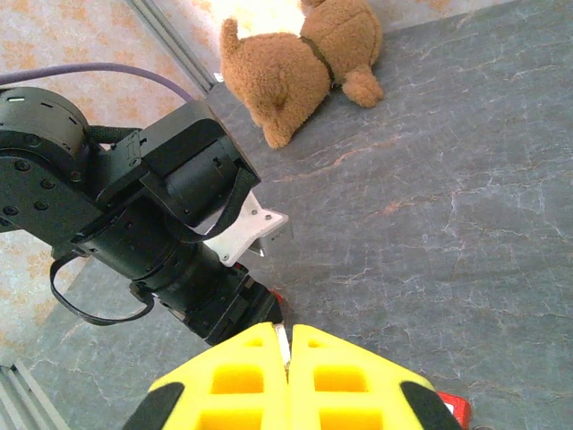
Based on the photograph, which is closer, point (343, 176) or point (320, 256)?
point (320, 256)

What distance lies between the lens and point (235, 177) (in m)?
0.23

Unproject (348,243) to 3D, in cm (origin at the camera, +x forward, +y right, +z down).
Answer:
(37.0, 6.2, 3.3)

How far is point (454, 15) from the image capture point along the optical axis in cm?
50.6

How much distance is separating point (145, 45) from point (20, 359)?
2.159 ft

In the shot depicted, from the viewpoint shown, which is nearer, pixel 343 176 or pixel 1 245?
pixel 343 176

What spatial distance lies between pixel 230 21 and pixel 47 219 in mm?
380

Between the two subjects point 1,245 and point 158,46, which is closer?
point 1,245

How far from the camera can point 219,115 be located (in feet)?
2.35

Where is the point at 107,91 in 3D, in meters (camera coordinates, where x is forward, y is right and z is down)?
(0.723, -0.379, -0.250)

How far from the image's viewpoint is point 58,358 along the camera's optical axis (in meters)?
0.52

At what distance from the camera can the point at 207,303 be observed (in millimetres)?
282

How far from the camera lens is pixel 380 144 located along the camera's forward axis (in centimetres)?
43.0

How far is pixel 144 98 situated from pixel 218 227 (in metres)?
0.67

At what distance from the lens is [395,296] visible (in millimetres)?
312

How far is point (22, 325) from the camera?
0.64 m

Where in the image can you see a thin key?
[283, 343]

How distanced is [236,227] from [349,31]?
32.8cm
